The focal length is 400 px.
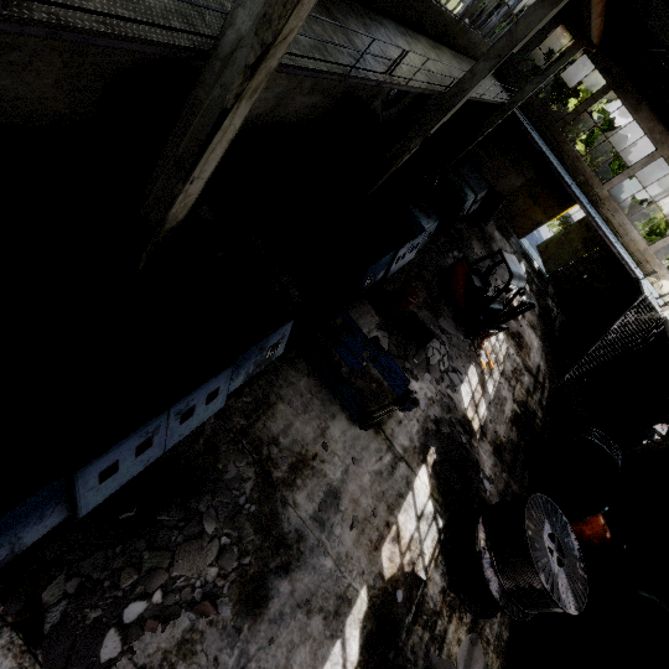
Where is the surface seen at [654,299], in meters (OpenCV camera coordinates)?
(15.83, -1.79, 19.45)

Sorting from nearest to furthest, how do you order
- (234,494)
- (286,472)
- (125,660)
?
1. (125,660)
2. (234,494)
3. (286,472)

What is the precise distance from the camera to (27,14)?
2.83 meters

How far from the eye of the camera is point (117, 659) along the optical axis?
15.7 feet

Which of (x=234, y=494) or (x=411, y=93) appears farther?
(x=411, y=93)

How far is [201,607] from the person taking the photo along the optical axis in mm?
5513

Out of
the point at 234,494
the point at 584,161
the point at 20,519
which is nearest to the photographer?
the point at 20,519

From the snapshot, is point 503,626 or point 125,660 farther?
point 503,626

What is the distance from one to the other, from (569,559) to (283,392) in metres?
6.85

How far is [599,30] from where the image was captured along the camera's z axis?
15.2 m

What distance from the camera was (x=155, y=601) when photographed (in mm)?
5134

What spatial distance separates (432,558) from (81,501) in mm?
7004

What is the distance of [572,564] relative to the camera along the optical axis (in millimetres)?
8401

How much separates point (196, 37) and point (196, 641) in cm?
723

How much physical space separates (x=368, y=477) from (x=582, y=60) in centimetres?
2982

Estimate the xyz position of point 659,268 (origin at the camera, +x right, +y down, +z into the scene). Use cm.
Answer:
(1747, -361, 2105)

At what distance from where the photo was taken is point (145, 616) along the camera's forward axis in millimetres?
5076

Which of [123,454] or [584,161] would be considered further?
[584,161]

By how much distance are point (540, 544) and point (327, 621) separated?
4.43m

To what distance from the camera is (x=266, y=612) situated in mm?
6006

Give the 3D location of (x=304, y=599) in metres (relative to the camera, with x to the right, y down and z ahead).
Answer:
(-0.48, 4.12, 6.43)

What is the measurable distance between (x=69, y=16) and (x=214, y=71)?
143 centimetres

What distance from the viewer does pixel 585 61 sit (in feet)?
80.3
